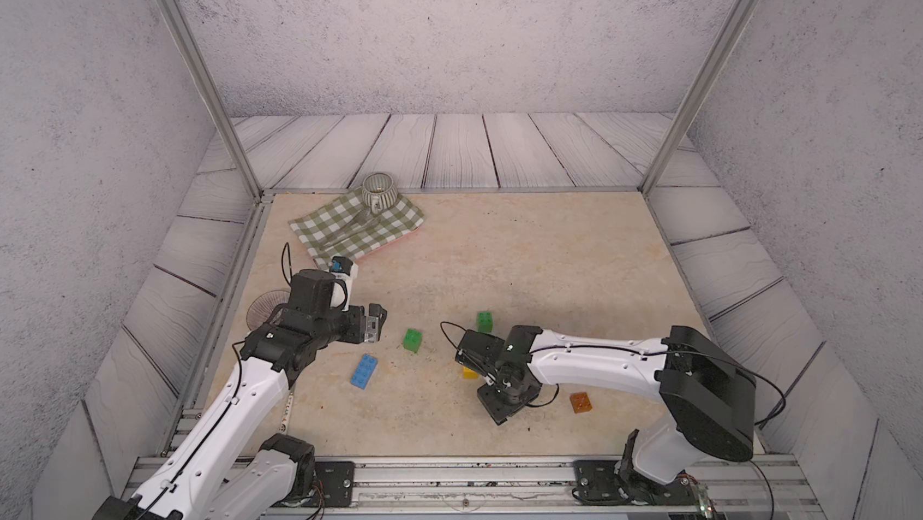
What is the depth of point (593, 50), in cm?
95.0
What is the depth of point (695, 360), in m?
0.491
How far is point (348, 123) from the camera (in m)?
1.095
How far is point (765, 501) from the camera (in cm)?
72.8
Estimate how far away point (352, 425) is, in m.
0.820
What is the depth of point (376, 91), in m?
1.035
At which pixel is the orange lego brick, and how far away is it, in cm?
(580, 402), 82.7 cm
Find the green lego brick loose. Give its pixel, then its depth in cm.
(412, 338), 90.0 cm
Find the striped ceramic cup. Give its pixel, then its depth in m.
(379, 193), 1.131 m
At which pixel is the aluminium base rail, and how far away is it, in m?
(751, 492), 0.742 m
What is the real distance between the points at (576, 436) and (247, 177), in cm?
105.9
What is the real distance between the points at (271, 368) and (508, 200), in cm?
86.0
